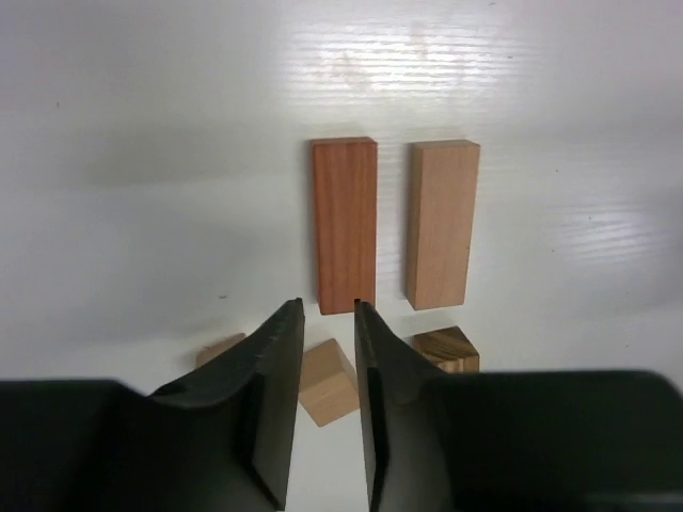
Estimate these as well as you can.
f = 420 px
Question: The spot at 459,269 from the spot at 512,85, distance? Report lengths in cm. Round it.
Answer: Just about 10 centimetres.

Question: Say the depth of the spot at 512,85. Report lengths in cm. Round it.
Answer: It's 20 centimetres away.

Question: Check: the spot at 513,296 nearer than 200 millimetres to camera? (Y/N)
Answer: N.

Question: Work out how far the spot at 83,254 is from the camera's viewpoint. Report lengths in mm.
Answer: 197 millimetres or so.

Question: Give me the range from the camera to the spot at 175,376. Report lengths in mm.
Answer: Estimated at 235 millimetres.

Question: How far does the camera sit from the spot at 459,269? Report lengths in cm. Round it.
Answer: The camera is 22 centimetres from the spot at 459,269.

